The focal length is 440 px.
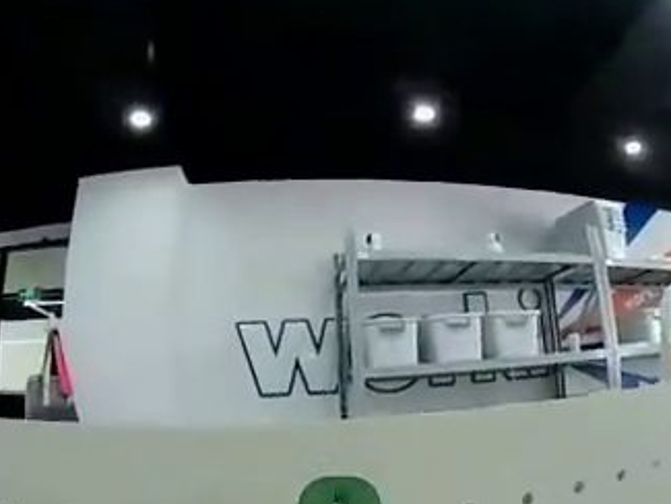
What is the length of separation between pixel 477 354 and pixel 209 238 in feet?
5.660

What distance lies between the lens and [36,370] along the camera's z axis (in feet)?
8.739

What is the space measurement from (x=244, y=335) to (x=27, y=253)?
2.179 m

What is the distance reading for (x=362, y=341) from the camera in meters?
2.024

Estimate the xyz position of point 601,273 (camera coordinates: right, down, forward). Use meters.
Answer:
(1.544, 0.068, 2.206)

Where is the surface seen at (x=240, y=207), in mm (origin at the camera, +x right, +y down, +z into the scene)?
(-608, -296, 2773)

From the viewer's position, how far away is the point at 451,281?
2666mm

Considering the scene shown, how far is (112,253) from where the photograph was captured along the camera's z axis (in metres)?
2.392

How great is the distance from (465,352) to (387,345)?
39.8cm

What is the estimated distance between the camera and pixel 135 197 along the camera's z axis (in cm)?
255.0

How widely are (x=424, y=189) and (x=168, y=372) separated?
6.704 ft

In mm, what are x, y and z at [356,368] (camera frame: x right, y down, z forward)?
(95, 532, 1951)

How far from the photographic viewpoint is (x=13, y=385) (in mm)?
2589

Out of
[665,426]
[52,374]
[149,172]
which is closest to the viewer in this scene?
[665,426]

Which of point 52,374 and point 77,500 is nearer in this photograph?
point 77,500

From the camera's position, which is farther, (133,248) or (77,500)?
(133,248)

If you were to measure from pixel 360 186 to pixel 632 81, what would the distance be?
2076 millimetres

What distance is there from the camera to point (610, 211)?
8.365ft

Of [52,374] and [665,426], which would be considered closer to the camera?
[665,426]

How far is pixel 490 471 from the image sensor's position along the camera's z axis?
0.139m

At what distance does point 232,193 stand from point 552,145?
7.542ft

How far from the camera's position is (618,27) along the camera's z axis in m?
1.932

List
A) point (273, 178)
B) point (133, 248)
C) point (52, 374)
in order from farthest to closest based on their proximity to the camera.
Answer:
point (273, 178) > point (133, 248) > point (52, 374)
